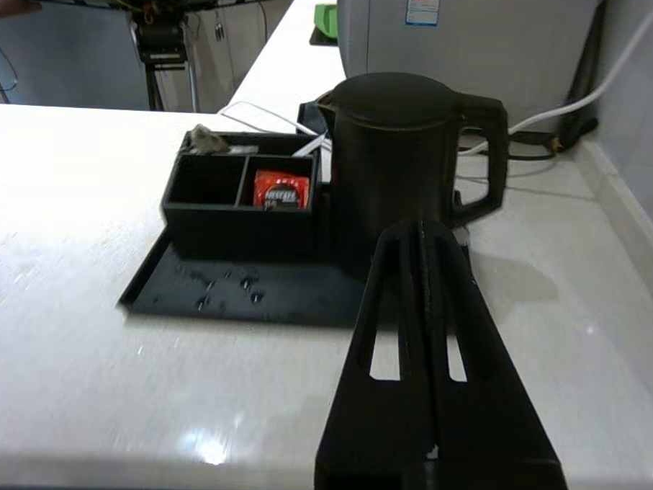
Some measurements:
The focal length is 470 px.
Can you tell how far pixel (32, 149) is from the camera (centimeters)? 74 centimeters.
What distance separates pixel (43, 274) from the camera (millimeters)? 531 millimeters.
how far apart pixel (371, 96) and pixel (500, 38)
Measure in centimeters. 32 centimeters.
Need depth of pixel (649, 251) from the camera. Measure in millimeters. 483 millimeters.
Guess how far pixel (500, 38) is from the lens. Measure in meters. 0.63 meters.
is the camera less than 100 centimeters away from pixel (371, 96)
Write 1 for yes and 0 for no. 1
